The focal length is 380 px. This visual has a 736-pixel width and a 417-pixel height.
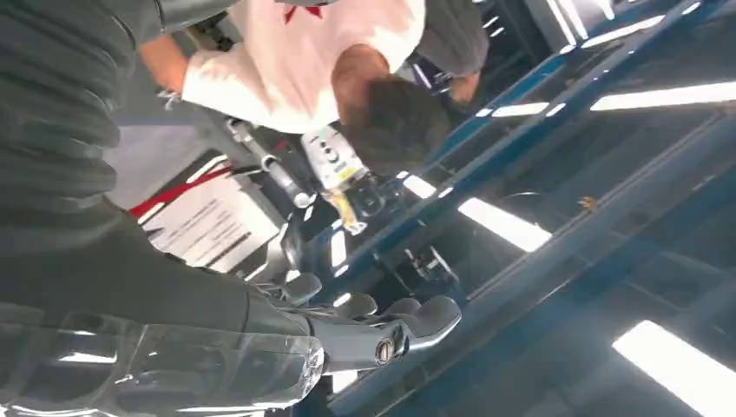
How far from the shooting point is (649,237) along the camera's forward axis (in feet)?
6.780

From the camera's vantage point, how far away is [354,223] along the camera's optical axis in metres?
2.227

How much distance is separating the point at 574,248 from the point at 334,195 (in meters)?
1.529

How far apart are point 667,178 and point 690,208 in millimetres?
269

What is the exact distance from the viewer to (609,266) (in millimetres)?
2114

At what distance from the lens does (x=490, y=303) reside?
241.4cm

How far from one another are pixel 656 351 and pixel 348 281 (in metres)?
3.427

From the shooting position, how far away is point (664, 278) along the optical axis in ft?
6.276

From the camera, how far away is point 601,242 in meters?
2.292

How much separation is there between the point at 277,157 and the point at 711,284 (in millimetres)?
2278

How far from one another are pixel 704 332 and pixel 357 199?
1.760 m

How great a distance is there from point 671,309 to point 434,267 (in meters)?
1.197

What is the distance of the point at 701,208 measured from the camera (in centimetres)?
200.5

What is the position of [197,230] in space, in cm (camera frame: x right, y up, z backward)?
(-306.8, -34.6, -671.1)

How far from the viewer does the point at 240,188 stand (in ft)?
23.269

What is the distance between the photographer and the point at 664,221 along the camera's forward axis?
2040 millimetres

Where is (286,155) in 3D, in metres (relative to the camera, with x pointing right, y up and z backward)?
(-0.485, 0.329, -2.231)

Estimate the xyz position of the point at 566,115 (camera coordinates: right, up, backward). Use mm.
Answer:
(2139, 1042, -4042)
